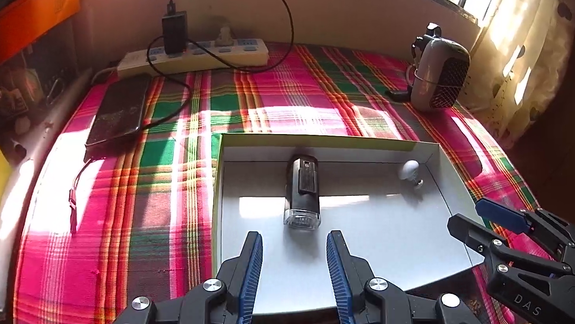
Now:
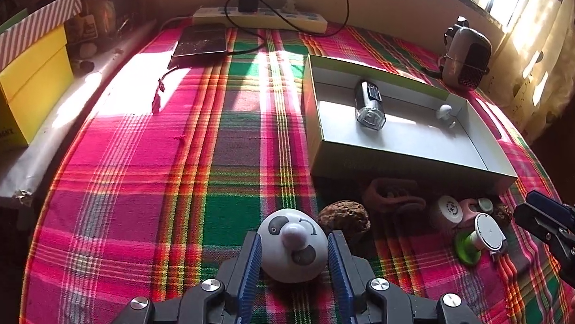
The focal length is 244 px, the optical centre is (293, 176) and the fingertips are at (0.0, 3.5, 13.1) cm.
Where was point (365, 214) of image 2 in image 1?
out of view
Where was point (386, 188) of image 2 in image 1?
out of view
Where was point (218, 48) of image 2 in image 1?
[129, 127]
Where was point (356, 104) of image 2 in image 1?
[286, 194]
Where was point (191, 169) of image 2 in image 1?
[110, 313]
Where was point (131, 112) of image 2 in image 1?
[54, 231]
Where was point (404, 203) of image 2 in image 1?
out of view
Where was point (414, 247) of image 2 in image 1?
out of view
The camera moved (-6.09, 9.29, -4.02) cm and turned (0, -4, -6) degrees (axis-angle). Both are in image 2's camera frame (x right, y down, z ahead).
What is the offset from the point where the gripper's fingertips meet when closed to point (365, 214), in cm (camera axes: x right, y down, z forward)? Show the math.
Match in image 1: out of view, so can't triangulate
Depth by eye ≈ 13.9 cm
Right of the camera ≈ 4.3 cm
Down from the camera ≈ 2.3 cm
Offset = (right, down, depth) − fingertips = (4.3, 2.3, 13.9) − (0.0, 3.5, 13.1) = (4.3, -1.2, 0.8) cm
Would closing now pinch that exact spot? maybe
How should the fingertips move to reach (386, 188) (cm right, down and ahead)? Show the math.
Match in image 1: out of view, so can't triangulate
Depth by eye ≈ 16.8 cm
Right of the camera ≈ 6.7 cm
Down from the camera ≈ 0.9 cm
Offset = (right, down, depth) − fingertips = (6.7, 0.9, 16.8) − (0.0, 3.5, 13.1) = (6.7, -2.6, 3.7) cm
Would closing now pinch that exact spot? no
